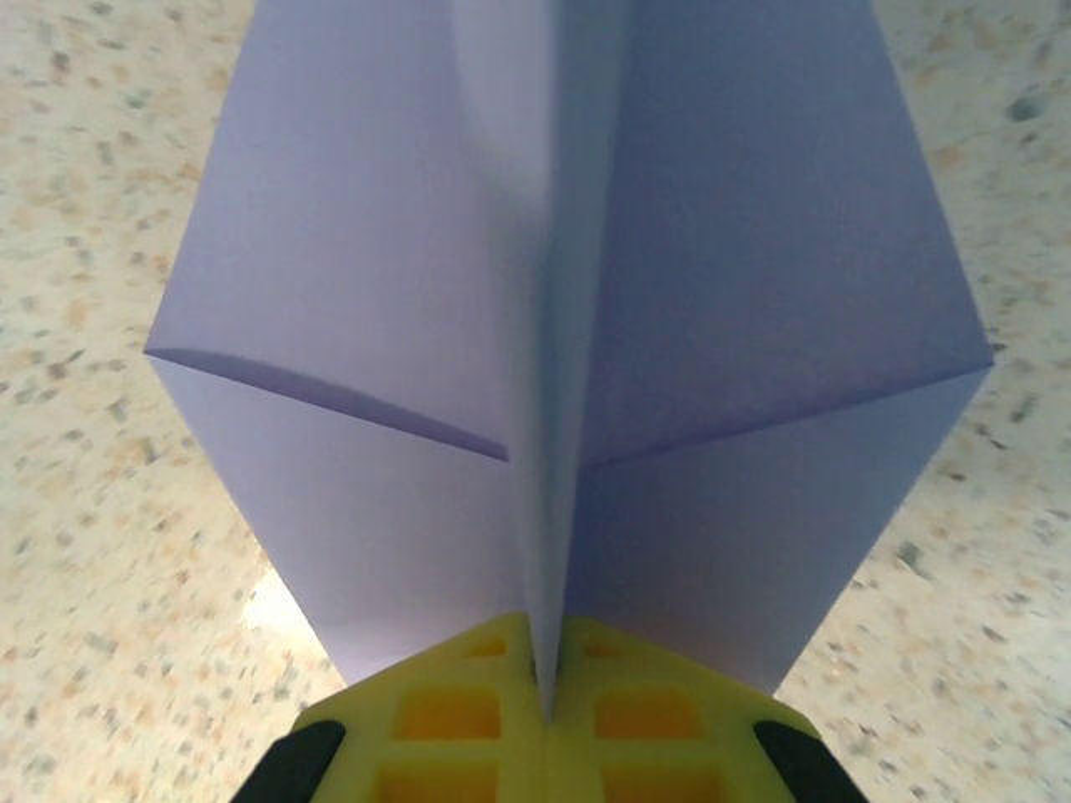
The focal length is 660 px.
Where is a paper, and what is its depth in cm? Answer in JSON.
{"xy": [556, 291], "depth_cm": 9.0}
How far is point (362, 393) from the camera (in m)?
0.091
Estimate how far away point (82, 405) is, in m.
0.116
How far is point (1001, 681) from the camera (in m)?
0.111
